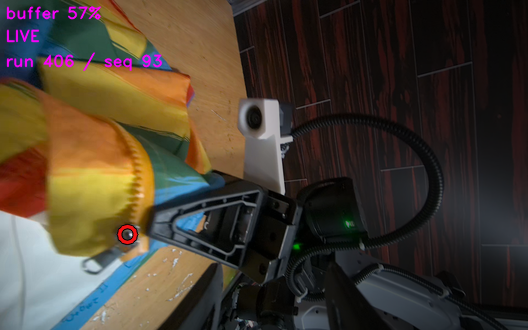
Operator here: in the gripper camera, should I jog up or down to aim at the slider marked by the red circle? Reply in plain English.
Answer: Up from the camera's view.
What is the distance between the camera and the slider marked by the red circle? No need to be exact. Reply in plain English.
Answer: The camera is 95 mm from the slider marked by the red circle.
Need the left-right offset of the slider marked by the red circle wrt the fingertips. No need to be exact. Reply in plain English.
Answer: I'd say 74 mm left.
